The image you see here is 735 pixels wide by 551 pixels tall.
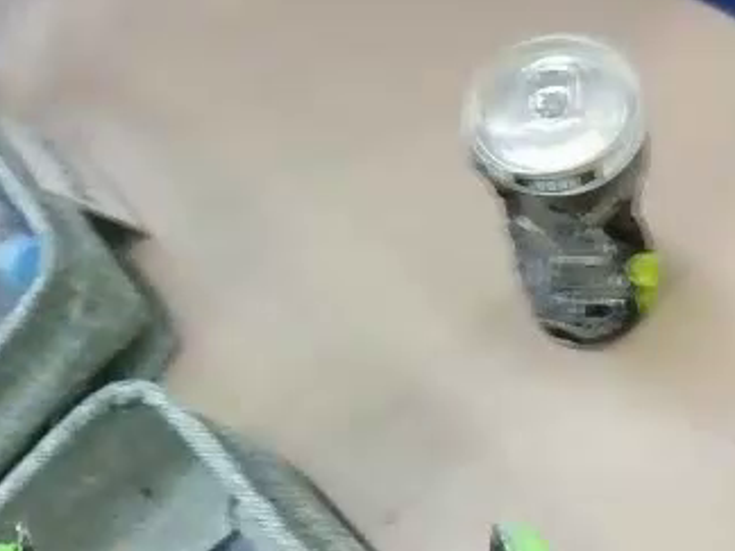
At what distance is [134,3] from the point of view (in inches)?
24.12

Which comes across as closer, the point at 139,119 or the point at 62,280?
the point at 62,280

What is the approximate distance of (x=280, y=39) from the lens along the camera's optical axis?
0.52m

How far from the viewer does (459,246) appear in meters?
0.39

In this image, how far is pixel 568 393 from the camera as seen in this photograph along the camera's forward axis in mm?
336

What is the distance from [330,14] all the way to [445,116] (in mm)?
132

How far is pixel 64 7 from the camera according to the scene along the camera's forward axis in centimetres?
65.5

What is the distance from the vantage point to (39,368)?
36.0 cm

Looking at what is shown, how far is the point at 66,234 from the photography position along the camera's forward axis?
37.4 centimetres

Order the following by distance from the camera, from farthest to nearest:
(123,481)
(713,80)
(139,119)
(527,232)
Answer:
(139,119) > (713,80) > (123,481) > (527,232)

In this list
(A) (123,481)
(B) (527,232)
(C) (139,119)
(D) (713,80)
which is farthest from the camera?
(C) (139,119)

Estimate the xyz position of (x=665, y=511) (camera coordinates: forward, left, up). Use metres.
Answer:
(0.297, -0.118, -0.088)

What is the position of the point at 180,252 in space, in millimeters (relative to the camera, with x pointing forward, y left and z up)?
(454, 104, 13)

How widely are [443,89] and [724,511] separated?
0.865 feet

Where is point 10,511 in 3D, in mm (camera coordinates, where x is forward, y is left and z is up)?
(301, 143, -95)

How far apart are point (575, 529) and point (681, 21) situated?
272 mm

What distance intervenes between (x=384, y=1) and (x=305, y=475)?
11.85 inches

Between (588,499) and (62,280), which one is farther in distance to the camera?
(62,280)

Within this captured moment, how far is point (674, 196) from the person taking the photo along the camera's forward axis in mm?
363

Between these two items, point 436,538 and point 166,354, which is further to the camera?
point 166,354

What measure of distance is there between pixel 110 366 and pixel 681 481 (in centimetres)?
28.4

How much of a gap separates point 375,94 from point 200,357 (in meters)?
0.18

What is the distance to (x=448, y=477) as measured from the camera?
1.098 ft
